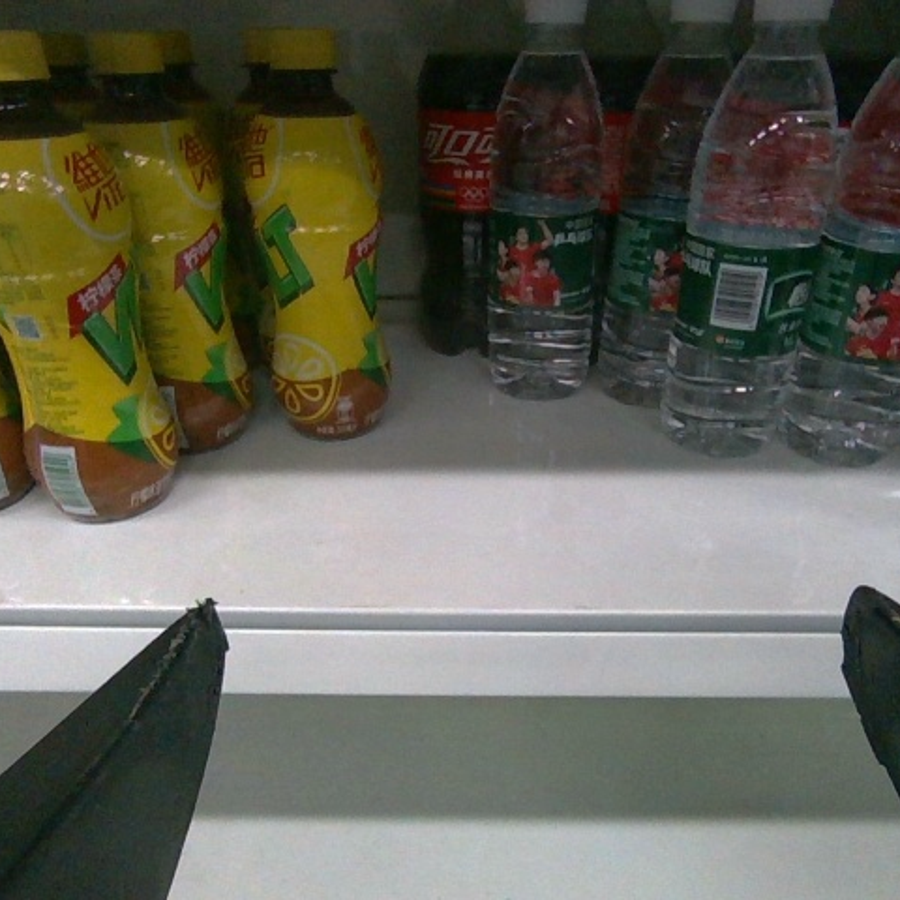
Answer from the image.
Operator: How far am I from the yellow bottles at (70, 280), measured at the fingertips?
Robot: 27.4 cm
